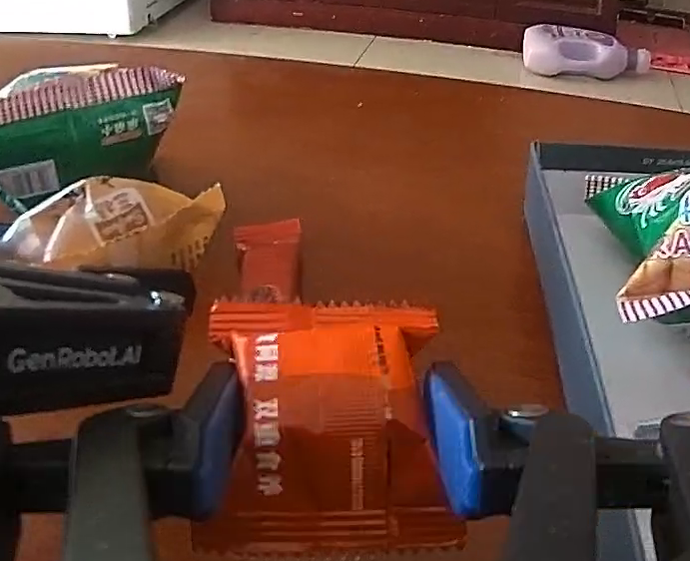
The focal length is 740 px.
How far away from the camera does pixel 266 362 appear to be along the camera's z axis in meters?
0.12

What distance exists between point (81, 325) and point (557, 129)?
1.337 ft

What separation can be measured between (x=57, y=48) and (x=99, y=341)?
58.8 centimetres

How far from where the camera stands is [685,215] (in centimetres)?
25.7

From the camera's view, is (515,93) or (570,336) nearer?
(570,336)

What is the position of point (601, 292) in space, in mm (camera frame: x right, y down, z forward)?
(117, 7, 325)

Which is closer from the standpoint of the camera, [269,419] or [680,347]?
[269,419]

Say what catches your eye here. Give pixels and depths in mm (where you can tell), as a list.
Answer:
- orange packet [328, 422]: 118 mm
- tray [547, 272]

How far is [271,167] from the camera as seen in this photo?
436mm

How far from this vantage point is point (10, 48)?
2.069 ft

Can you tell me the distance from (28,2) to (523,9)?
56.59 inches

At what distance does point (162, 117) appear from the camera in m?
0.34

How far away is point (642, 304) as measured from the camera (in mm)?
255

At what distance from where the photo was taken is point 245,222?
390mm

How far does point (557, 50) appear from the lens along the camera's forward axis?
171.5cm

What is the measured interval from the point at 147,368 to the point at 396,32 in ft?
6.47

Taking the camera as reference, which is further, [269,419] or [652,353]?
[652,353]

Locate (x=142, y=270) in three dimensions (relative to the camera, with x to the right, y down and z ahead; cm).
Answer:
(-5.7, -0.2, 20.3)
